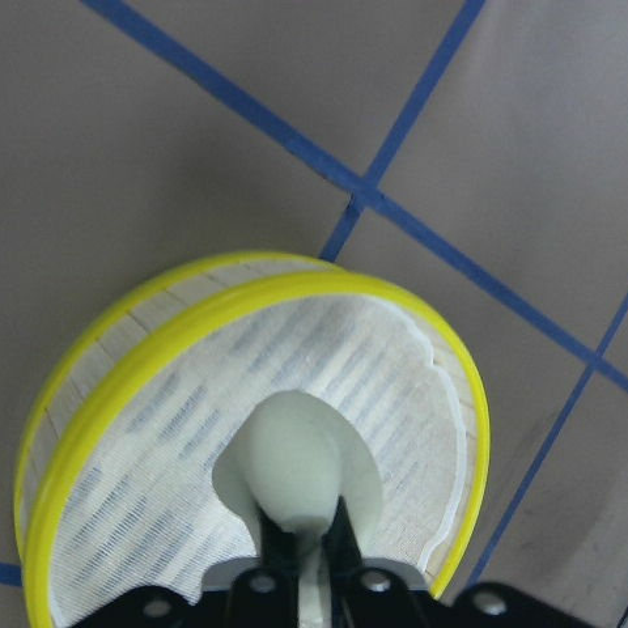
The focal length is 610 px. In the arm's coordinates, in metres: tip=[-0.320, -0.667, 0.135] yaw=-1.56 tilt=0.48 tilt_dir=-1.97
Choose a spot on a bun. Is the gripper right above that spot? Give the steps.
Bun: at (292, 455)
Going straight down, the gripper lands at: (169, 386)
Error right in the image ~ -0.001 m
Error up in the image ~ 0.023 m, ignoring height (the point only appears below the landing spot because of the viewpoint)
Image right, in the arm's axes = (cos(yaw), sin(yaw)) = (cos(-1.56), sin(-1.56)) = (0.011, -1.000)
Image up, in the arm's axes = (-sin(yaw), cos(yaw)) = (1.000, 0.011)
Move = error right * image right + error up * image up = -0.001 * (0.011, -1.000) + 0.023 * (1.000, 0.011) = (0.023, 0.001) m
Target = tip + move = (-0.320, -0.667) + (0.023, 0.001) = (-0.297, -0.666) m
Length of the move = sqrt(0.023**2 + 0.001**2) = 0.023 m
Lined up (within 0.02 m)? 0.023 >= 0.02, so no
